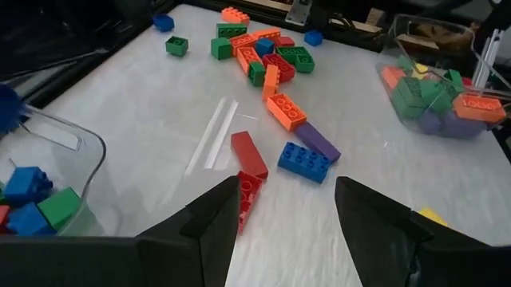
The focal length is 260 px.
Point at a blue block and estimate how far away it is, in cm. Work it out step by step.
Pixel: (304, 160)
Opposite edges: (282, 152), (327, 172)
Apparent size = sqrt((327 - 282)^2 + (172 - 152)^2) = 49 px
Physical size ≈ 6.3 cm
Distance = focal length * physical size / apparent size = 260 * 6.3 / 49 = 33.4 cm
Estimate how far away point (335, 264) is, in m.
0.278
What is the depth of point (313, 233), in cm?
29.7
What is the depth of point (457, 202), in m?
0.357
